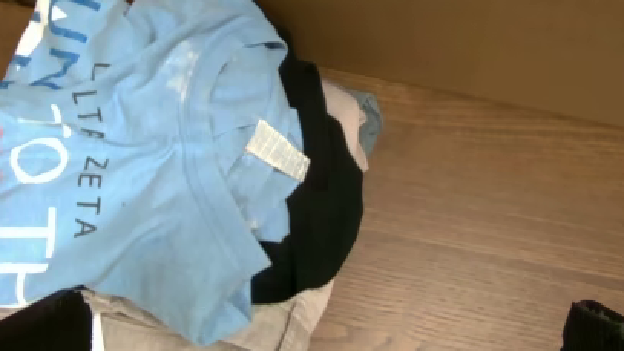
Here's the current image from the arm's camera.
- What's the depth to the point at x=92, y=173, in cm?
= 32.9
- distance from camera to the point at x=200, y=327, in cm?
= 32.6
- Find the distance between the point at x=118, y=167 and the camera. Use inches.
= 13.0
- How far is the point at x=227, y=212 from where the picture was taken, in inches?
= 12.7
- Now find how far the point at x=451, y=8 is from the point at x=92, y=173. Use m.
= 0.289
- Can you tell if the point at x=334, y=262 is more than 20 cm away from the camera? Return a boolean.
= True
